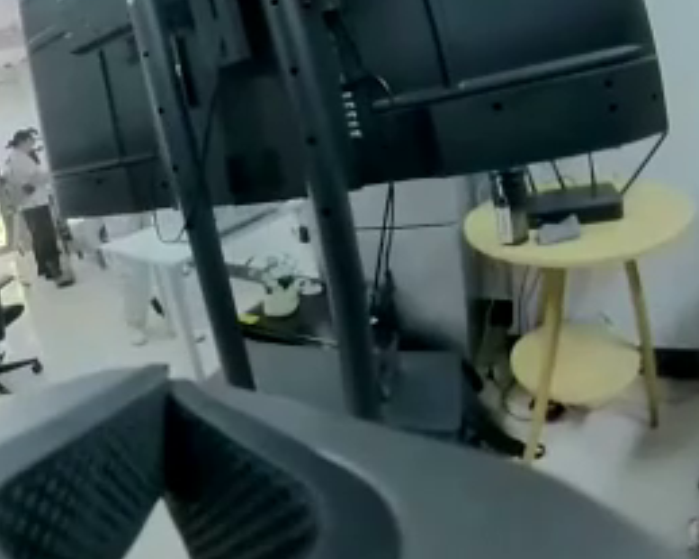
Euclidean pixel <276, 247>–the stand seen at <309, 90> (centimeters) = 237
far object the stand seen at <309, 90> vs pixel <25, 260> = pixel <25, 260>
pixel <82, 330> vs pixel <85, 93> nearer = pixel <85, 93>
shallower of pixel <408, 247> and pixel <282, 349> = pixel <282, 349>
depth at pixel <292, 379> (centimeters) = 87
